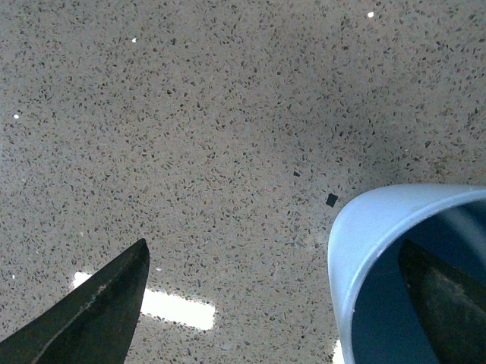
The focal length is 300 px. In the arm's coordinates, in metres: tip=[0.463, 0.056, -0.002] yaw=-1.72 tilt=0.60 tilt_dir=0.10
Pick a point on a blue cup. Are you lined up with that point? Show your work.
Blue cup: pixel (357, 251)
Going straight down, the gripper lands at: (277, 229)
Error right in the picture ≈ 0.026 m
Error up in the picture ≈ 0.002 m
Picture right, in the arm's axes = (cos(yaw), sin(yaw)) = (cos(-1.72), sin(-1.72)) = (-0.149, -0.989)
Picture up, in the arm's axes = (-sin(yaw), cos(yaw)) = (0.989, -0.149)
Move = error right × picture right + error up × picture up = 0.026 × (-0.149, -0.989) + 0.002 × (0.989, -0.149) = (-0.002, -0.026) m
Target = tip + move = (0.463, 0.056) + (-0.002, -0.026) = (0.461, 0.030) m
Length of the move = √((-0.002)² + (-0.026)²) = 0.026 m
Lined up (within 0.02 m)? 0.026 ≥ 0.02, so no
